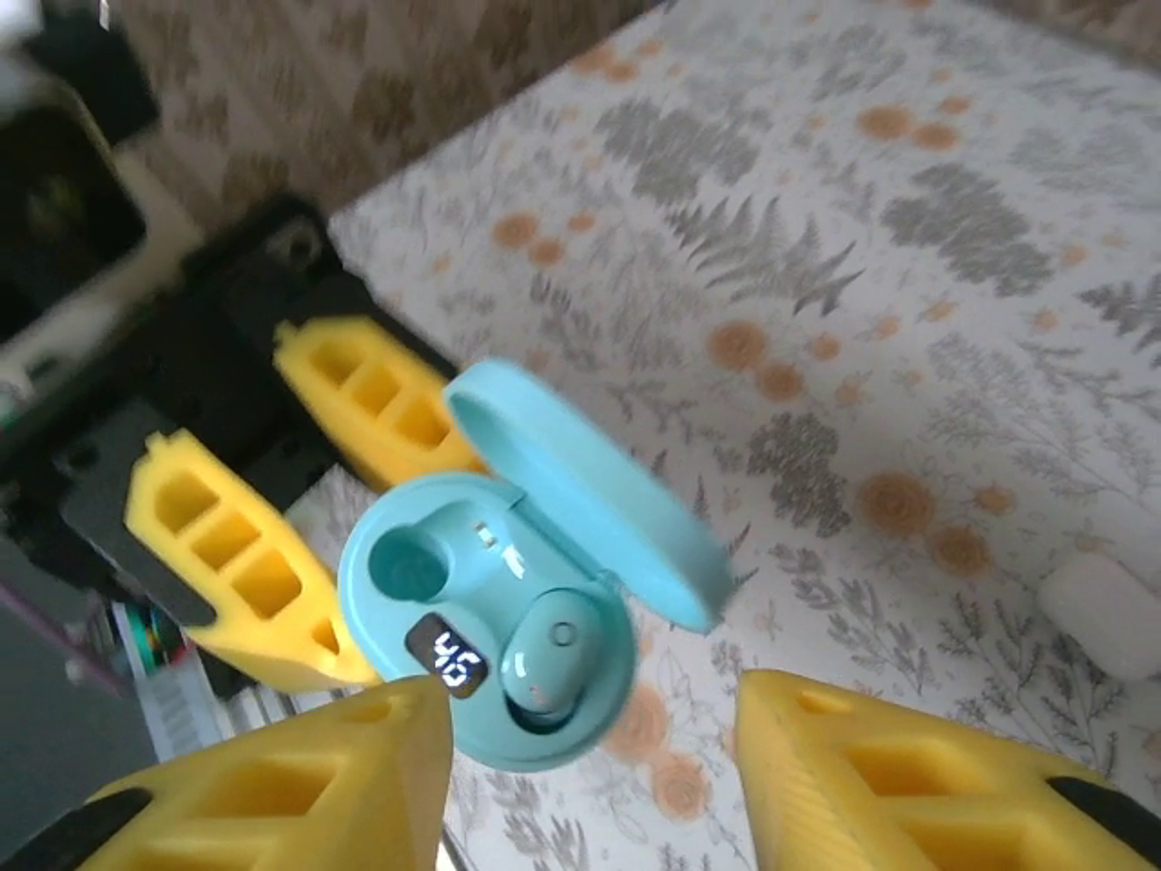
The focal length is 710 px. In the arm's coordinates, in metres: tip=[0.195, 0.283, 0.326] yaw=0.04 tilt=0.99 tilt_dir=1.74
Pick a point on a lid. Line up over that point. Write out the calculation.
Lid: pixel (590, 490)
Where the gripper would land: (715, 816)
Gap right in the picture ≈ 0.001 m
Gap up in the picture ≈ 0.028 m
Picture right, in the arm's axes = (cos(yaw), sin(yaw)) = (cos(0.04), sin(0.04)) = (0.999, 0.040)
Picture up, in the arm's axes = (-sin(yaw), cos(yaw)) = (-0.040, 0.999)
Move = gap right × picture right + gap up × picture up = 0.001 × (0.999, 0.040) + 0.028 × (-0.040, 0.999) = (0.000, 0.028) m
New position = tip + move = (0.195, 0.283) + (0.000, 0.028) = (0.195, 0.311) m
Distance to move = √(0.000² + 0.028²) = 0.028 m
Lined up before moving (within 0.02 m)? 0.028 ≥ 0.02, so no
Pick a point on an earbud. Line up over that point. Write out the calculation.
Earbud: pixel (554, 645)
Where the gripper would land: (715, 816)
Gap right in the picture ≈ -0.011 m
Gap up in the picture ≈ 0.014 m
Picture right, in the arm's axes = (cos(yaw), sin(yaw)) = (cos(0.04), sin(0.04)) = (0.999, 0.040)
Picture up, in the arm's axes = (-sin(yaw), cos(yaw)) = (-0.040, 0.999)
Move = gap right × picture right + gap up × picture up = -0.011 × (0.999, 0.040) + 0.014 × (-0.040, 0.999) = (-0.012, 0.014) m
New position = tip + move = (0.195, 0.283) + (-0.012, 0.014) = (0.183, 0.297) m
Distance to move = √((-0.012)² + 0.014²) = 0.018 m
Lined up before moving (within 0.02 m)? 0.018 < 0.02, so yes
